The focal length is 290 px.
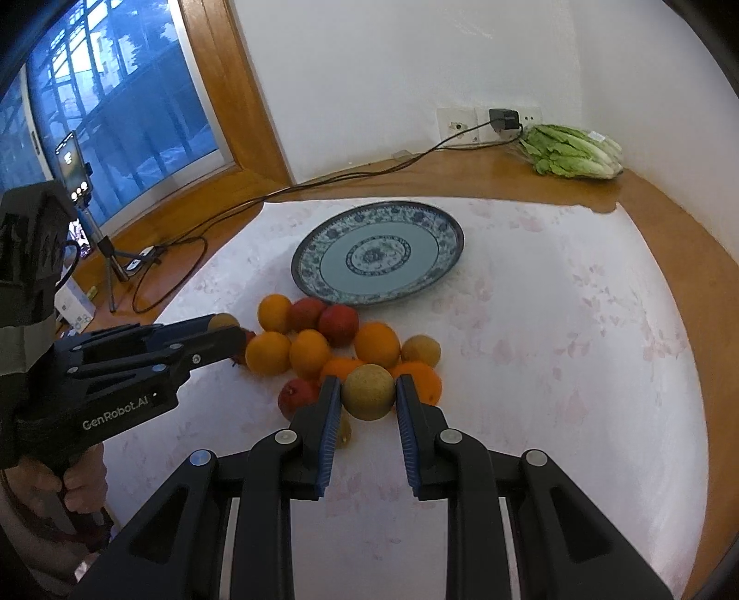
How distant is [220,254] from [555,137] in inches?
23.75

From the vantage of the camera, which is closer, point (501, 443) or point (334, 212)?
point (501, 443)

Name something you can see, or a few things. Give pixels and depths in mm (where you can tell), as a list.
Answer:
- tripod (106, 247)
- empty blue-and-white patterned plate (452, 232): 271 mm
- similar tan round fruit (368, 392): 109 mm

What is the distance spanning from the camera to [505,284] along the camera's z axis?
22.8cm

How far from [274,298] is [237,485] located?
0.628ft

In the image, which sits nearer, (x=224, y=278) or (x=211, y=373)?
(x=211, y=373)

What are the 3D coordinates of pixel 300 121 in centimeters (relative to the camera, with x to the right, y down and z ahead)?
(-13.6, -37.4, 46.1)

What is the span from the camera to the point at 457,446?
7.0 centimetres

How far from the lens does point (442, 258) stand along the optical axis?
25.7 centimetres

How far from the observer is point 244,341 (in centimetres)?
16.4

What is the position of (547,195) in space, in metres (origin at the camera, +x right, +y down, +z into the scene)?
(0.261, -0.169, 0.332)

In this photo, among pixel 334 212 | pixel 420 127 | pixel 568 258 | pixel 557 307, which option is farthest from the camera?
pixel 420 127

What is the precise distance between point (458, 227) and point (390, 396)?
0.211 metres

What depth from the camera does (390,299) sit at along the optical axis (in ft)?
0.721

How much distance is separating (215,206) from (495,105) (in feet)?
2.159

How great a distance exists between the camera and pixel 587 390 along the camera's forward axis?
0.146m

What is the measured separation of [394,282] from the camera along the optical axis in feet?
0.832

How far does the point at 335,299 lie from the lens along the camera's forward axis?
24.2 cm
